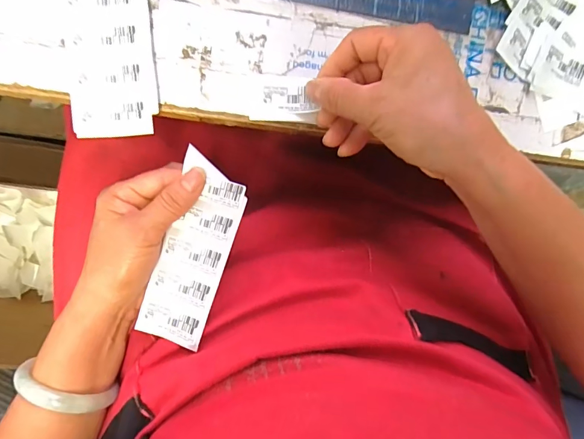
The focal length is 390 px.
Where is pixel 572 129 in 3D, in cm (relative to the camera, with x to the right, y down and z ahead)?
(24.0, -7.7, 33.0)

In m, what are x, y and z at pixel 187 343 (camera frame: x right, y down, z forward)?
(-0.076, 0.090, 0.282)

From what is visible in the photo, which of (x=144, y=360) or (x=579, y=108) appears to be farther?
(x=579, y=108)

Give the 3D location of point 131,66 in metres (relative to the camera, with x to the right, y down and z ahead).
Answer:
(-0.112, -0.107, 0.269)

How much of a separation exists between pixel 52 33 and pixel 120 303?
0.19 m

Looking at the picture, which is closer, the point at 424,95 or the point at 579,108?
the point at 424,95

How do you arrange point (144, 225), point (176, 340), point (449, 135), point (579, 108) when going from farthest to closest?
1. point (579, 108)
2. point (176, 340)
3. point (144, 225)
4. point (449, 135)

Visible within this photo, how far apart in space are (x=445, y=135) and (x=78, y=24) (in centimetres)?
24.9

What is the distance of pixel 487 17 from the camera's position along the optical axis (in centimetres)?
31.2

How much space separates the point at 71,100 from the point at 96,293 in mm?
132

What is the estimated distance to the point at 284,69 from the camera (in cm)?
29.3

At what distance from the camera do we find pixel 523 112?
32.2 centimetres

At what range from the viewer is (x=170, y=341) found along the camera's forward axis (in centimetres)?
29.0

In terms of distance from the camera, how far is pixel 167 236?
0.29 metres

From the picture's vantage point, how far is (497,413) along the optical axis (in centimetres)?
22.8

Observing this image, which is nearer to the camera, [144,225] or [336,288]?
[144,225]

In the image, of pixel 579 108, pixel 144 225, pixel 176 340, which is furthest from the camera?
pixel 579 108

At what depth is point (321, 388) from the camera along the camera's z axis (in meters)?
0.23

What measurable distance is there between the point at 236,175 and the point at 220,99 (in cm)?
11.8

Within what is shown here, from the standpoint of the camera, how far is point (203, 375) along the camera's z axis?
9.88 inches

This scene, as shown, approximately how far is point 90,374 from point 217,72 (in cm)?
23.5

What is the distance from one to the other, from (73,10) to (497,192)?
293 millimetres

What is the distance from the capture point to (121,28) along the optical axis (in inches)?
10.49
